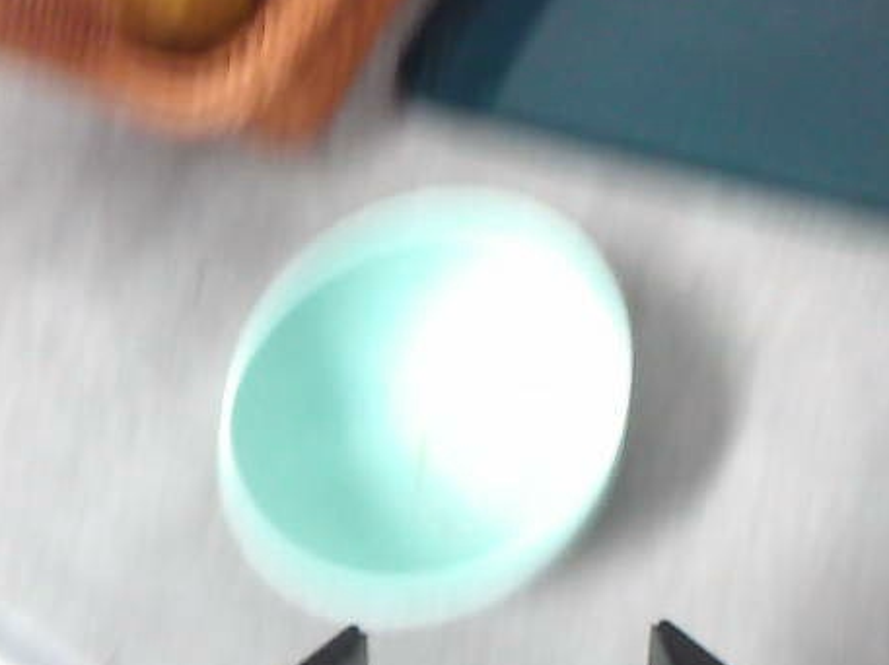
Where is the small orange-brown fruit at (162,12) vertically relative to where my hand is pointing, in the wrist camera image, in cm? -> It's 10.5 centimetres up.
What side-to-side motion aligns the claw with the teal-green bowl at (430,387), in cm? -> That's 2.6 centimetres to the left.
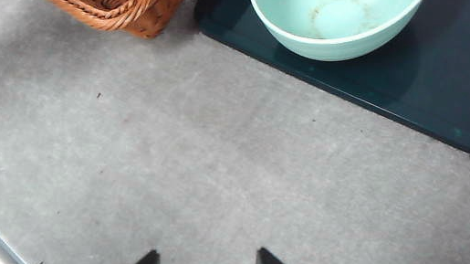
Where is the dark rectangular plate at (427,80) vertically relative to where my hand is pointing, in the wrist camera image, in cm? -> It's 2.2 centimetres up.
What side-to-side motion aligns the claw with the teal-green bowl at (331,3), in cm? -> That's 9.9 centimetres to the right.
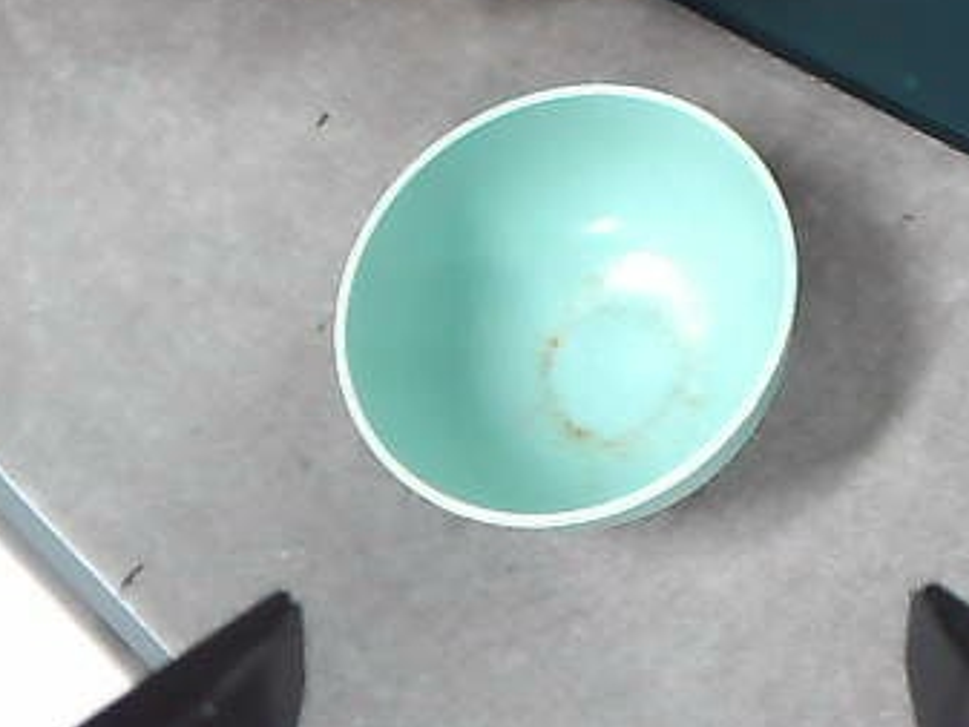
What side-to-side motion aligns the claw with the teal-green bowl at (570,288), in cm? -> That's 1.0 centimetres to the left.
